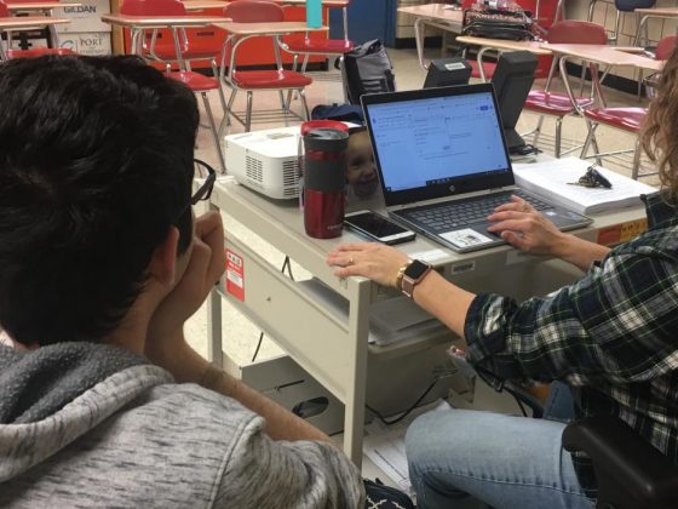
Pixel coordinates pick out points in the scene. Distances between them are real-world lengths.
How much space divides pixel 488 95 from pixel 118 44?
5.06m

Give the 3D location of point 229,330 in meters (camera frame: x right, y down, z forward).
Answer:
(-0.36, 0.25, 2.82)

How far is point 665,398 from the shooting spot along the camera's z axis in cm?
120

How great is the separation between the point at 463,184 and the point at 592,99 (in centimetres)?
329

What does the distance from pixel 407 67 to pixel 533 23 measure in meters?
2.62

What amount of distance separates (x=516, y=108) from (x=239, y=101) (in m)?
4.06

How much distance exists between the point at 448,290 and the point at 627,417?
364mm

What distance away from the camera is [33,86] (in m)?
0.67

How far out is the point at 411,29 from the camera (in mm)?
8448

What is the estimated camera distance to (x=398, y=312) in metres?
1.67

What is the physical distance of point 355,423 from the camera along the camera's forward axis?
1.60 metres

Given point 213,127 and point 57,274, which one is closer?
point 57,274

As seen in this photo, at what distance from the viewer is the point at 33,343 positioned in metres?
0.73

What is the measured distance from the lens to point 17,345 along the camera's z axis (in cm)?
74

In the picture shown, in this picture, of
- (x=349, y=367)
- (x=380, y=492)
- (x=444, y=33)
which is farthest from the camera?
(x=444, y=33)

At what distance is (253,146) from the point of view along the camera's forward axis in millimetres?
1819

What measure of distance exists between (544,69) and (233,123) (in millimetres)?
2367

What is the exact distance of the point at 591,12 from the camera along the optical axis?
23.7 ft

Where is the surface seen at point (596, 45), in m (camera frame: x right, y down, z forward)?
(1.46, -1.19, 4.69)

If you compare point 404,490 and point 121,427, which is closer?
point 121,427

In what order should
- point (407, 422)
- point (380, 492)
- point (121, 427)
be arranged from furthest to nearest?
point (407, 422) → point (380, 492) → point (121, 427)

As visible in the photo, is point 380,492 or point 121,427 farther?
point 380,492

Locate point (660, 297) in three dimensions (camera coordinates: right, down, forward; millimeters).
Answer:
(442, 59, 1127)
